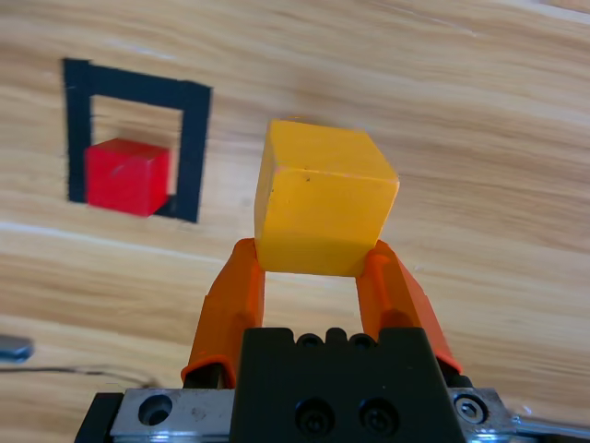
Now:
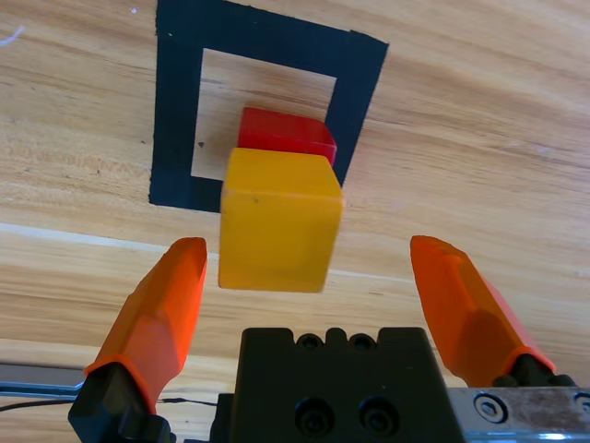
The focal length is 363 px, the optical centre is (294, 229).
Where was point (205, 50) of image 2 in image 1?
[92, 96]
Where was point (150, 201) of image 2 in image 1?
[70, 199]
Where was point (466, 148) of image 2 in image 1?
hidden
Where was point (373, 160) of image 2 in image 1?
[221, 168]
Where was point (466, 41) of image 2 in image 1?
[267, 83]
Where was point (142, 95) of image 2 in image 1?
[58, 126]
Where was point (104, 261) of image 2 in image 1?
[40, 246]
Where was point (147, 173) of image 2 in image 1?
[65, 178]
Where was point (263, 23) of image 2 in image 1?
[128, 78]
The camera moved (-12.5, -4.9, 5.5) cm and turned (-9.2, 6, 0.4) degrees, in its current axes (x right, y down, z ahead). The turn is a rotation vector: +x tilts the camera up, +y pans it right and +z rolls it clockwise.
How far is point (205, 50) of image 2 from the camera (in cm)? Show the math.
In image 1: (92, 96)
Lens distortion: small
With the camera's turn undone = (92, 96) rotated by (9.2, -6, -0.4) degrees = (18, 14)
Parallax in x = 18 - 205 = -187 px
Pixels from centre = 18 - 294 = -276 px
Depth = (focal length * move right - pixels from centre * move ahead) / parallax = (363 * (-12.5) - (-276) * 5.5) / (-187) = (-4537.5 - (-1518)) / (-187) = -3019.5 / (-187) = 16.1 cm
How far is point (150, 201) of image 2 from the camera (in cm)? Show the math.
In image 1: (70, 199)
Lens distortion: small
With the camera's turn undone = (70, 199) rotated by (9.2, -6, -0.4) degrees = (6, 136)
Parallax in x = 6 - 150 = -144 px
Pixels from centre = 6 - 294 = -288 px
Depth = (focal length * move right - pixels from centre * move ahead) / parallax = (363 * (-12.5) - (-288) * 5.5) / (-144) = (-4537.5 - (-1584)) / (-144) = -2953.5 / (-144) = 20.5 cm
